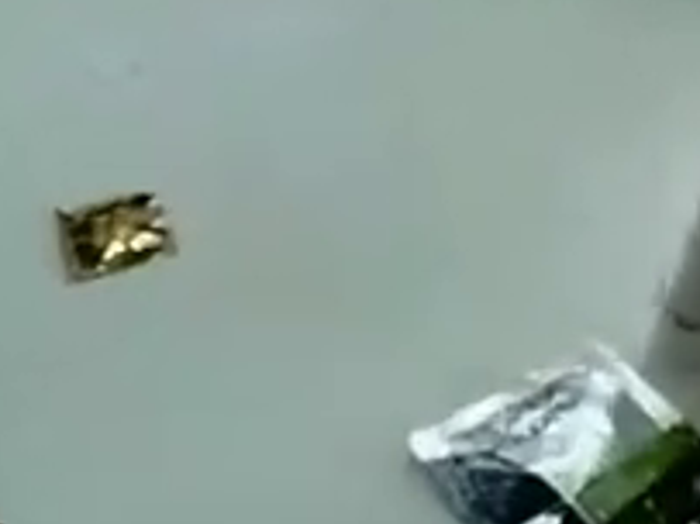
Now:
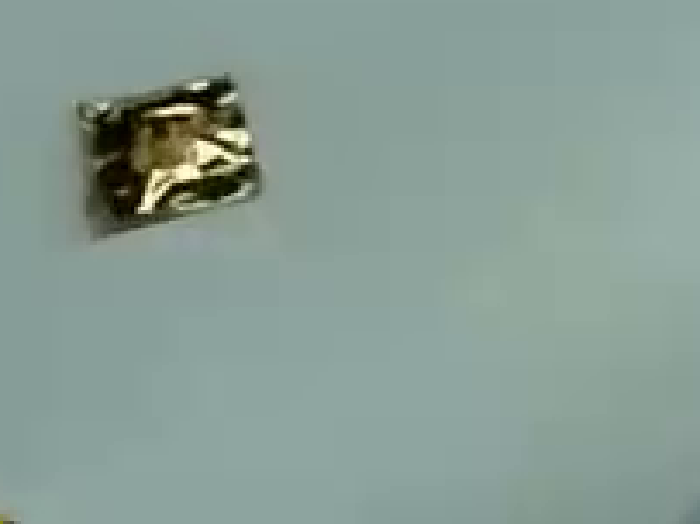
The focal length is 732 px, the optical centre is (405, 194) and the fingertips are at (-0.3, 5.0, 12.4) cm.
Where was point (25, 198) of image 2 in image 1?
[10, 268]
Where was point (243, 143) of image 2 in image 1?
[162, 227]
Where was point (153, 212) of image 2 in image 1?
[106, 268]
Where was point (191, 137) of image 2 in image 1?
[129, 226]
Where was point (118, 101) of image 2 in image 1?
[82, 208]
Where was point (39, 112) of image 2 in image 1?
[15, 211]
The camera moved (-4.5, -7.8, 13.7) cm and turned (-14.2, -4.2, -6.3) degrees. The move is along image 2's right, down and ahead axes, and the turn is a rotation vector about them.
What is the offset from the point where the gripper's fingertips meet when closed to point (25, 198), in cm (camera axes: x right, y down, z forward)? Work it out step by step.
Match in image 1: (10, 268)
Lens distortion: large, but it mostly cancels out here
Corrected for the turn = (10, 268) rotated by (14.2, 4.2, 6.3) degrees = (77, 46)
Disparity in y = 46 - 198 = -152 px
Pixels from centre = 46 - 194 = -148 px
Depth = (focal length * move down - pixels from centre * move ahead) / disparity = (732 * (-7.8) - (-148) * 13.7) / (-152) = (-5709.6 - (-2027.6)) / (-152) = -3682 / (-152) = 24.2 cm
Right of the camera ≈ -13.9 cm
Down from the camera ≈ 0.1 cm
From the fingertips = (right, down, depth) - fingertips = (-13.9, 0.1, 24.2) - (-0.3, 5.0, 12.4) = (-13.6, -4.9, 11.8) cm
Is that point where the fingertips would close? no
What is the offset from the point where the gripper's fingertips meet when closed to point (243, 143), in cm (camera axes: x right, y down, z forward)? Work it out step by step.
Match in image 1: (162, 227)
Lens distortion: small
Corrected for the turn = (162, 227) rotated by (14.2, 4.2, 6.3) degrees = (223, 21)
Disparity in y = 21 - 143 = -122 px
Pixels from centre = 21 - 194 = -173 px
Depth = (focal length * move down - pixels from centre * move ahead) / disparity = (732 * (-7.8) - (-173) * 13.7) / (-122) = (-5709.6 - (-2370.1)) / (-122) = -3339.5 / (-122) = 27.4 cm
Right of the camera ≈ -6.2 cm
Down from the camera ≈ -2.0 cm
From the fingertips = (right, down, depth) - fingertips = (-6.2, -2.0, 27.4) - (-0.3, 5.0, 12.4) = (-5.9, -7.0, 15.0) cm
Is that point where the fingertips would close? no
